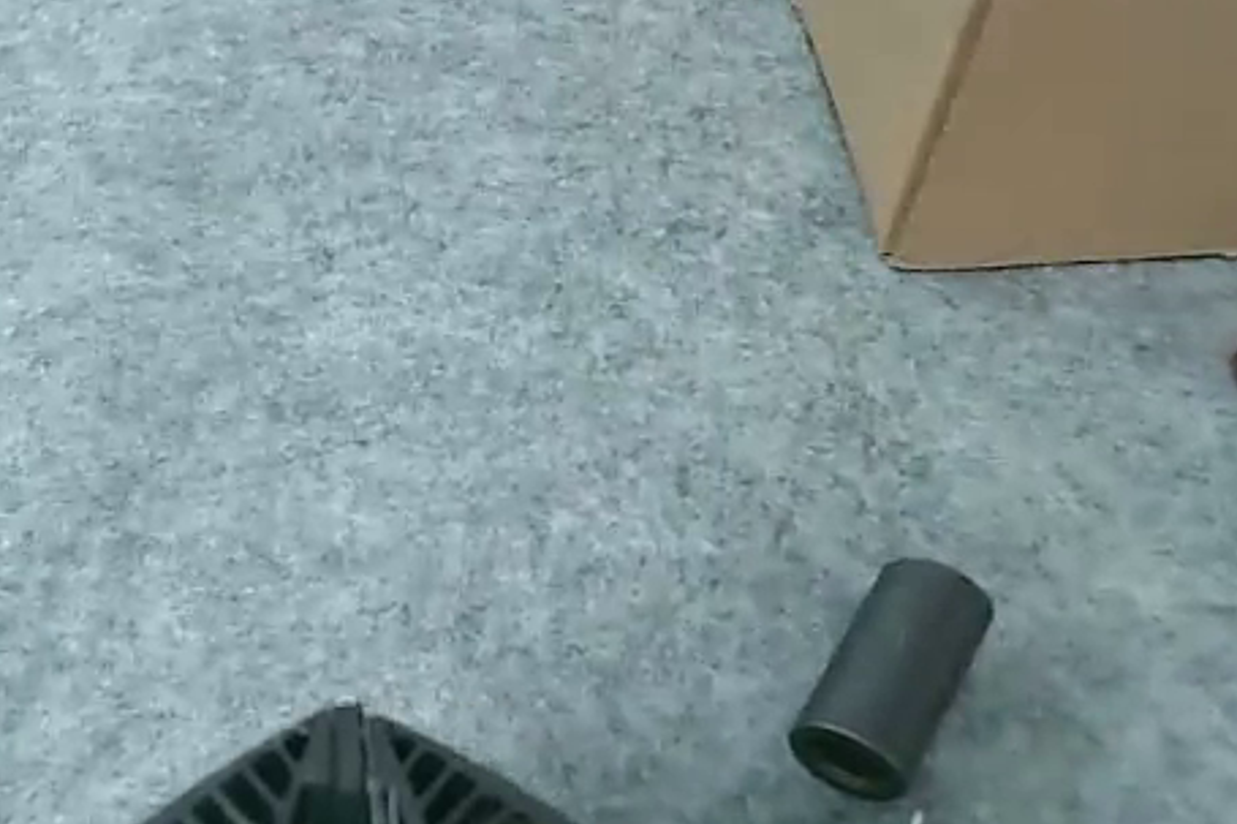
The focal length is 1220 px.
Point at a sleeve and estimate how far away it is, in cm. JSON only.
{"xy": [893, 675], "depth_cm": 17.8}
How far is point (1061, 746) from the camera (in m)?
0.188
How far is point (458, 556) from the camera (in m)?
0.208
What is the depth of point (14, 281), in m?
0.243
